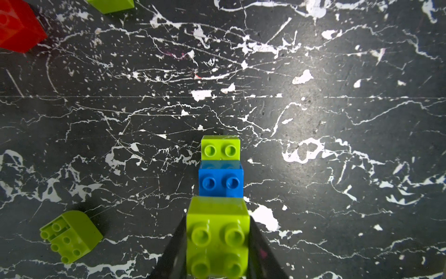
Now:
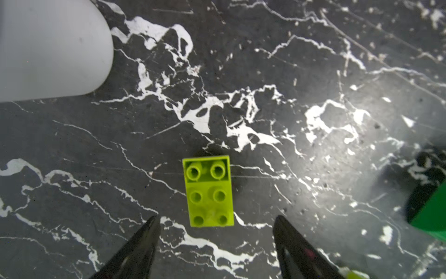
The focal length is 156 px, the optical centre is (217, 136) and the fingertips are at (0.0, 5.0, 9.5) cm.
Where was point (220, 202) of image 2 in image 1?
[69, 243]
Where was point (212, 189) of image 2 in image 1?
[61, 238]
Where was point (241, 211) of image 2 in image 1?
[109, 235]
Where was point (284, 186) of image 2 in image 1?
[123, 208]
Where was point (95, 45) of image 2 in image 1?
out of view
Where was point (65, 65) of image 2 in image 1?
out of view
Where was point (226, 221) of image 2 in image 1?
[79, 252]
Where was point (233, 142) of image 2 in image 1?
[77, 198]
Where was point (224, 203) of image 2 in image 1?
[71, 243]
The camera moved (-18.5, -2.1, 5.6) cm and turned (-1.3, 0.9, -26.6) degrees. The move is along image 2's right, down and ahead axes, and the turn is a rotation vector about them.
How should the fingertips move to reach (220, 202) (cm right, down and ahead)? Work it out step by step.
In image 1: (69, 243)
Lens distortion: small
Corrected for the turn = (69, 243) rotated by (1.3, -0.9, 26.6) degrees = (34, 162)
Disparity in x = 34 − 220 = -186 px
Pixels from centre = 34 − 217 = -183 px
Depth = (focal length × move right − pixels from centre × move ahead) ÷ disparity = (156 × (-18.5) − (-183) × 5.6) ÷ (-186) = (-2886 − (-1024.8)) ÷ (-186) = -1861.2 ÷ (-186) = 10.0 cm
Right of the camera ≈ 0.2 cm
Down from the camera ≈ 4.0 cm
Offset = (right, down, depth) − fingertips = (0.2, 4.0, 10.0) − (0.0, 5.0, 9.5) = (0.2, -1.0, 0.5) cm
Would the fingertips close on that exact spot? maybe
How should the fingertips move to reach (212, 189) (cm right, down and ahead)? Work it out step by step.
In image 1: (61, 238)
Lens distortion: small
Corrected for the turn = (61, 238) rotated by (1.3, -0.9, 26.6) degrees = (29, 154)
Disparity in x = 29 − 212 = -183 px
Pixels from centre = 29 − 217 = -188 px
Depth = (focal length × move right − pixels from centre × move ahead) ÷ disparity = (156 × (-18.5) − (-188) × 5.6) ÷ (-183) = (-2886 − (-1052.8)) ÷ (-183) = -1833.2 ÷ (-183) = 10.0 cm
Right of the camera ≈ -0.3 cm
Down from the camera ≈ 3.2 cm
Offset = (right, down, depth) − fingertips = (-0.3, 3.2, 10.0) − (0.0, 5.0, 9.5) = (-0.3, -1.8, 0.5) cm
Would the fingertips close on that exact spot? maybe
